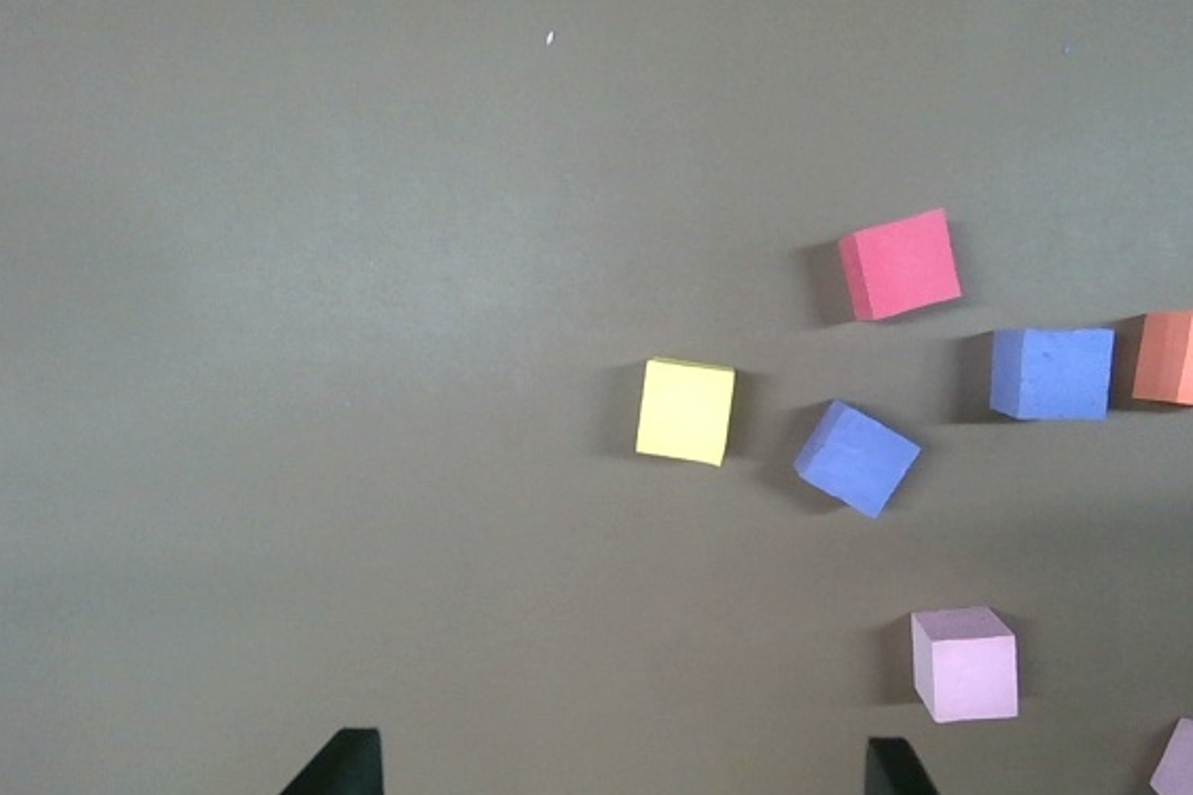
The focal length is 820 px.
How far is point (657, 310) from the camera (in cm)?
60.8
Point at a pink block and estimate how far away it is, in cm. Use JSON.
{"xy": [897, 263], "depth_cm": 54.1}
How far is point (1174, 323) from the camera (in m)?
0.56
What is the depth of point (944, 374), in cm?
61.0
